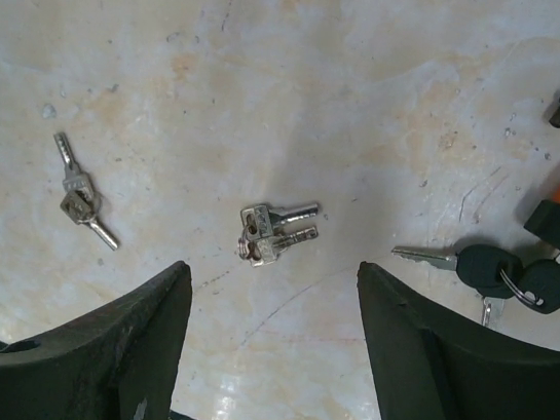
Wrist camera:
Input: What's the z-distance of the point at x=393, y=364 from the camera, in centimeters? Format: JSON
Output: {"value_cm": 10.3}
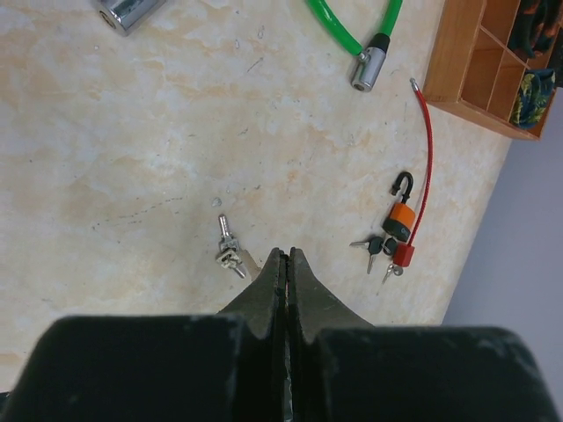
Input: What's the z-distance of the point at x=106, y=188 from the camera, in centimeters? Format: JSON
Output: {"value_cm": 24.1}
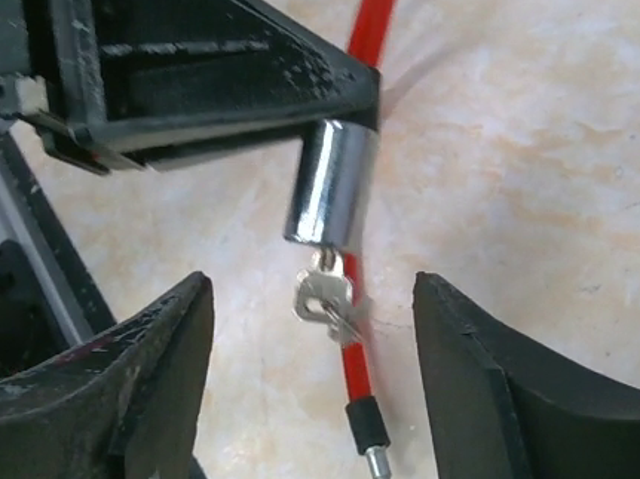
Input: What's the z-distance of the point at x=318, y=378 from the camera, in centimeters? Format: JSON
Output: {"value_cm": 34.8}
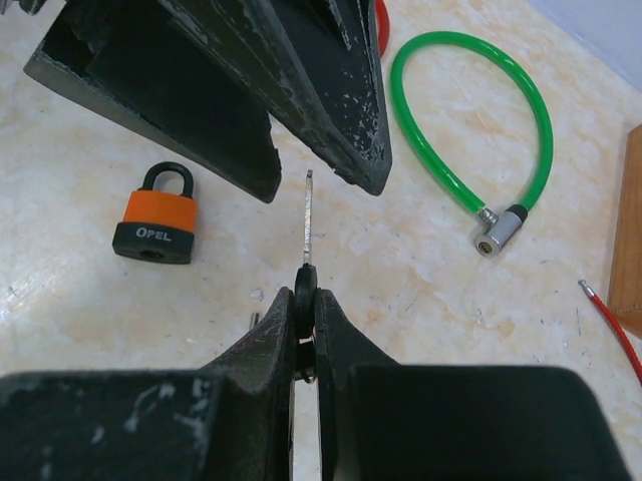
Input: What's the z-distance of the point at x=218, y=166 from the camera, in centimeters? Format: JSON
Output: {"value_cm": 12.8}
